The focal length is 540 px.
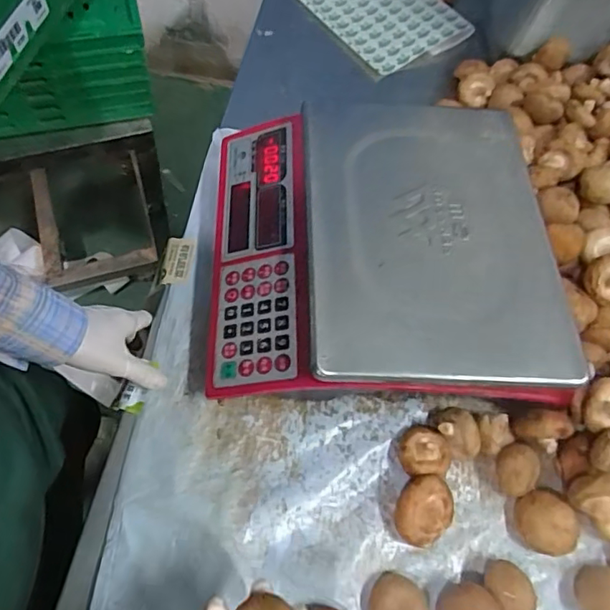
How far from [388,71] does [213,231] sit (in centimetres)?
38.9

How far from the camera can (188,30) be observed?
1.550m

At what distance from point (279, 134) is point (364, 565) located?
1.358 feet

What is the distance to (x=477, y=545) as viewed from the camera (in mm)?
505

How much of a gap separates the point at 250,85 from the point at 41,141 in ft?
1.234

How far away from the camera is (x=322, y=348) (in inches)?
17.41

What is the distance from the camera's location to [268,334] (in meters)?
0.486

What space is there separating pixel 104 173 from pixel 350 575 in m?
1.291

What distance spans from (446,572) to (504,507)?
0.251 feet

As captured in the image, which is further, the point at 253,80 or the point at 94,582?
the point at 253,80

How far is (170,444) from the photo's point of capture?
19.45 inches

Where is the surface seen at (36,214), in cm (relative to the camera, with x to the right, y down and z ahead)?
(-67.3, -22.6, 128.6)

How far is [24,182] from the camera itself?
1.276 metres

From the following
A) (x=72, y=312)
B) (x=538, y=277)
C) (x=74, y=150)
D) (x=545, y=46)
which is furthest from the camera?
(x=74, y=150)

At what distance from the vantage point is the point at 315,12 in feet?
2.605

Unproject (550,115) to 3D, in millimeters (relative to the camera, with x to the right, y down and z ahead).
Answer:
(312, -246, 701)

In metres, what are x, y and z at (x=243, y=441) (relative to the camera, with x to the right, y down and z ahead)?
(-0.058, 0.121, 0.507)

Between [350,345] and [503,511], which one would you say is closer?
[350,345]

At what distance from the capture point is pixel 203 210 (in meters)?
0.605

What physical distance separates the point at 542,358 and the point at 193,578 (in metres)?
0.330

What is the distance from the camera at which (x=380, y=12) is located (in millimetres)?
808

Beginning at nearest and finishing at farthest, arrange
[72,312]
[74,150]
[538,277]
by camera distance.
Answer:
[72,312] → [538,277] → [74,150]

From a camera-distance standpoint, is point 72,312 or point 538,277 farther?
point 538,277
